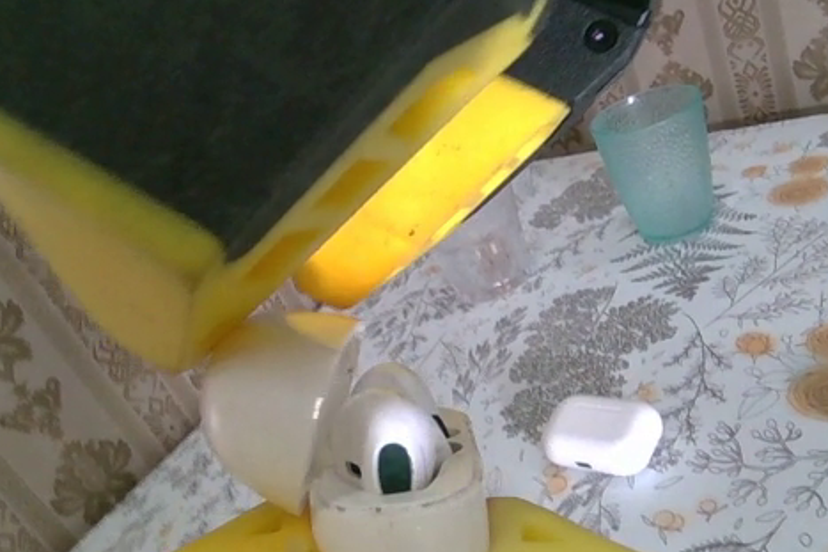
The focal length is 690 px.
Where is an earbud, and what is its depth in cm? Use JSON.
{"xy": [387, 442], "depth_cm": 7.5}
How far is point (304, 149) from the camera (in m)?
0.054
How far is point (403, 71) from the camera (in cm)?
5.2
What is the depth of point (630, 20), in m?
0.123
